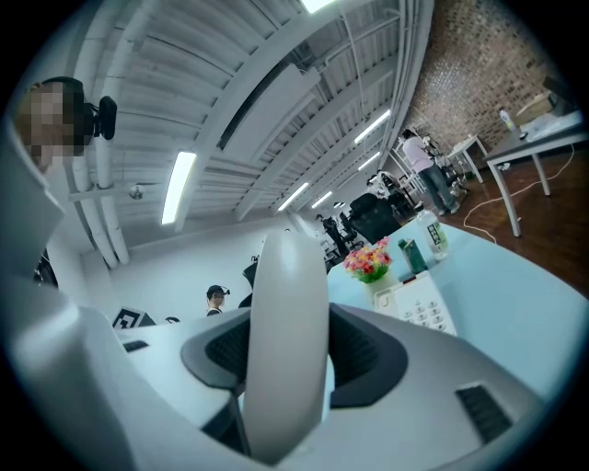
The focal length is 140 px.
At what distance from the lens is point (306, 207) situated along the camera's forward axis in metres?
5.228

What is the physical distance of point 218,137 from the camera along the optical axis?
139.5cm

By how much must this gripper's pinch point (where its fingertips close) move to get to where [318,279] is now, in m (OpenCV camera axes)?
(0.025, -0.020, -0.006)

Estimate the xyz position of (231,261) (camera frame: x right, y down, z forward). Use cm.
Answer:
(-146.9, 61.9, 304.1)

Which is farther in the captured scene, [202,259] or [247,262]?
[247,262]

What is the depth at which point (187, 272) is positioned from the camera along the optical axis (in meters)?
2.239

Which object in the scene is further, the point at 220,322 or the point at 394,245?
the point at 394,245

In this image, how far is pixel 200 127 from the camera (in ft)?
4.562

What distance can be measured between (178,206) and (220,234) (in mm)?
1730

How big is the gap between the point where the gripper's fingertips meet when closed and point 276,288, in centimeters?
2.3

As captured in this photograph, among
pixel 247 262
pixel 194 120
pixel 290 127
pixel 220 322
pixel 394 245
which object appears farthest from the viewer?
pixel 247 262

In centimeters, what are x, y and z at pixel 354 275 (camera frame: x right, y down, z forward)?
(19.4, 13.1, 42.0)

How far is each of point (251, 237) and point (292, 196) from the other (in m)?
1.730

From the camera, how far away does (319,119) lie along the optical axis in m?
2.233

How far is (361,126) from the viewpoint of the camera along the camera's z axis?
3.157m

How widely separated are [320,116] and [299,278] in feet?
10.498

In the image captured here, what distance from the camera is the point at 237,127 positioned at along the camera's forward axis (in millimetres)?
1409

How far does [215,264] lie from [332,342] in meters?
3.216

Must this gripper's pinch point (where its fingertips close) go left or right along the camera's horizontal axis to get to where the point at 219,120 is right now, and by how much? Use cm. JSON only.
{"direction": "left", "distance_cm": 84.9}

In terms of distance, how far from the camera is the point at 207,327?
0.060 m

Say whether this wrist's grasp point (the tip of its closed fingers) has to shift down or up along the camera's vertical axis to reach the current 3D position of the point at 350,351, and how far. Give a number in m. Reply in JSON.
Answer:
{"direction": "down", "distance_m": 0.022}

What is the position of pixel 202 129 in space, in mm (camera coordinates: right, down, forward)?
(-1178, -1360, 1337)

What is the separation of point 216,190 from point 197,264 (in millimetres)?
1606

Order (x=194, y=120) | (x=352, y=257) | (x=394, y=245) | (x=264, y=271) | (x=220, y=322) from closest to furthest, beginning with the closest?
(x=220, y=322) → (x=264, y=271) → (x=352, y=257) → (x=394, y=245) → (x=194, y=120)

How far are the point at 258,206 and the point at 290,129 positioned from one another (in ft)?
8.709

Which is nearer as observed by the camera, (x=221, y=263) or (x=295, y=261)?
(x=295, y=261)

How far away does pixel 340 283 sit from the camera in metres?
0.754
